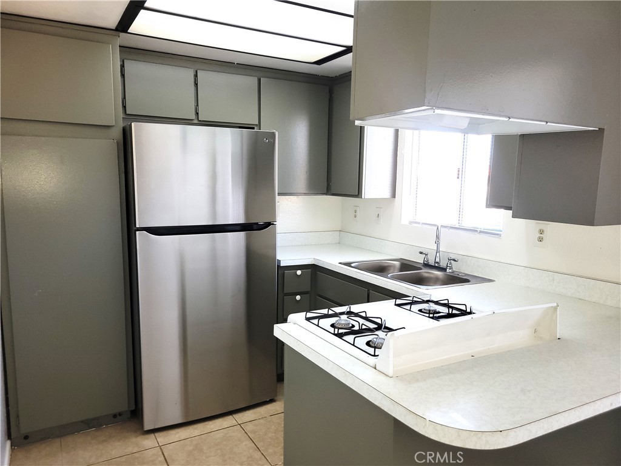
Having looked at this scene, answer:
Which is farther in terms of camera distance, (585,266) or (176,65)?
(176,65)

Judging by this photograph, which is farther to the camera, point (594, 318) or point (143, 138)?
point (143, 138)

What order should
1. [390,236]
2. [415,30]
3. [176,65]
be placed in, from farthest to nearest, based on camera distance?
1. [390,236]
2. [176,65]
3. [415,30]

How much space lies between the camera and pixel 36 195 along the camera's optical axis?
233 centimetres

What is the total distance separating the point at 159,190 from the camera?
2.42 metres

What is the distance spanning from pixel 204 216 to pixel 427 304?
4.38 feet

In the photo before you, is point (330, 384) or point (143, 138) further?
point (143, 138)

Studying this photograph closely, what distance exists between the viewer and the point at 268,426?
2691mm

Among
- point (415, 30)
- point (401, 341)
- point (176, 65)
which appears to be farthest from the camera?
point (176, 65)

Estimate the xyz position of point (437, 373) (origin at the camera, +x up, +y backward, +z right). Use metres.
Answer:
(-0.40, -1.29, 0.36)

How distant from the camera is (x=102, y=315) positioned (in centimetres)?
256

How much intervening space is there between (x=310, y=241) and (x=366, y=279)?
1.18 m

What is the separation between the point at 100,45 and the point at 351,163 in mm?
1722

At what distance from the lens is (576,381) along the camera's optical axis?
125cm

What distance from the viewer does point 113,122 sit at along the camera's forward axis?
2484mm

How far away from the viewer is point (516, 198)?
1.57 metres

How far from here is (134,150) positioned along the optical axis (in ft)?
7.68

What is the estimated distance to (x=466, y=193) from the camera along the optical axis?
114 inches

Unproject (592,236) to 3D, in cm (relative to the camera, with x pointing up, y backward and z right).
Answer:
(-2, -213, 133)

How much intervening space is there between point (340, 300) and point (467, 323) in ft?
5.07

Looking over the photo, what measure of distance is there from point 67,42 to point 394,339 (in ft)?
7.35

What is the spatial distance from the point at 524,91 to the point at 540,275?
58.3 inches

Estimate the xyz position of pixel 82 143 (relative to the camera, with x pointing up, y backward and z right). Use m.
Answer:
(0.48, -2.41, -1.22)
